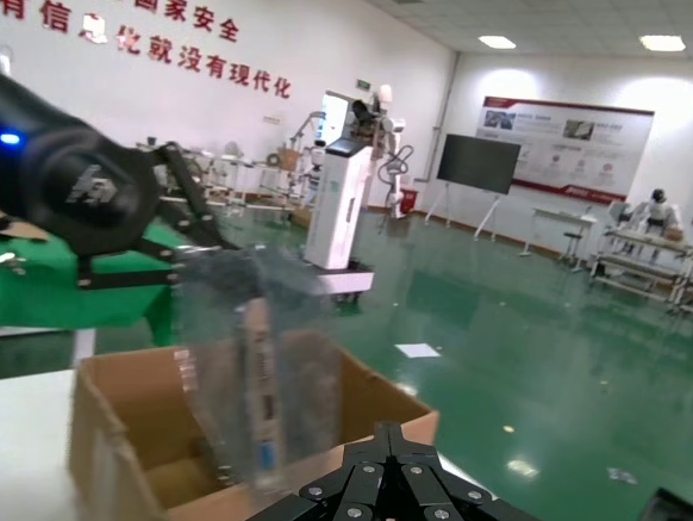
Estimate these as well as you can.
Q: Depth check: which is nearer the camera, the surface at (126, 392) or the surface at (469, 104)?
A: Should be the surface at (126, 392).
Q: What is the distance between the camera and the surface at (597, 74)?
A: 6.67 m from the camera.
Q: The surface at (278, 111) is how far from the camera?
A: I'd estimate 7.24 m.
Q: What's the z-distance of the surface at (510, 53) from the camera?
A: It's roughly 7.54 m from the lens.
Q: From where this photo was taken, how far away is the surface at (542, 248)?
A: About 6.95 m.
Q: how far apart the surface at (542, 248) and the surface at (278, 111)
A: Approximately 4.55 m.
